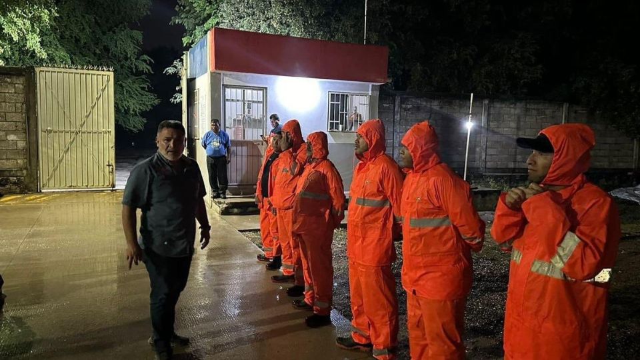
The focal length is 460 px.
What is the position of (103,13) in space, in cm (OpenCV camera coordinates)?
(-802, -619, 1695)

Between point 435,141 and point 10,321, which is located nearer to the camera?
point 435,141

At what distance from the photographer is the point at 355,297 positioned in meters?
3.55

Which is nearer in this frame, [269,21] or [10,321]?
[10,321]

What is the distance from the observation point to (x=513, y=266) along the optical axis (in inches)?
92.7

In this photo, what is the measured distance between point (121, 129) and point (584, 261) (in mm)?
37970

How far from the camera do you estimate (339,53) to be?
10.5m

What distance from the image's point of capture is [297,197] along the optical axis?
418cm

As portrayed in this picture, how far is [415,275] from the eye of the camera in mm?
2816

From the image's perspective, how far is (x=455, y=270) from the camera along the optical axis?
2727 mm

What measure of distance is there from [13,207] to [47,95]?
9.27 ft

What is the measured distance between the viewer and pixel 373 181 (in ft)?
11.3

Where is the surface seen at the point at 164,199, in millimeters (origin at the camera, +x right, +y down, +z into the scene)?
(-1083, 137, 3180)

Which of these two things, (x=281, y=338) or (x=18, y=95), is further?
(x=18, y=95)

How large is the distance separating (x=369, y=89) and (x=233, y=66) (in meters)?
3.45

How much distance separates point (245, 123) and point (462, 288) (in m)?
8.30

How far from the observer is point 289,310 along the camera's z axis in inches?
169

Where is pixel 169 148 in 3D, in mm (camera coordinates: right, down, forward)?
(-1063, -223, 3217)

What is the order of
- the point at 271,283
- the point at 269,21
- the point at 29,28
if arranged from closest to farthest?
the point at 271,283 → the point at 29,28 → the point at 269,21

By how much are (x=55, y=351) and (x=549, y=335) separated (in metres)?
3.32

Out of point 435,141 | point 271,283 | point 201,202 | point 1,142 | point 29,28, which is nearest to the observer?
point 435,141

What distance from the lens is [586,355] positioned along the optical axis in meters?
2.10

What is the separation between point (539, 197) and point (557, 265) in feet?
1.06
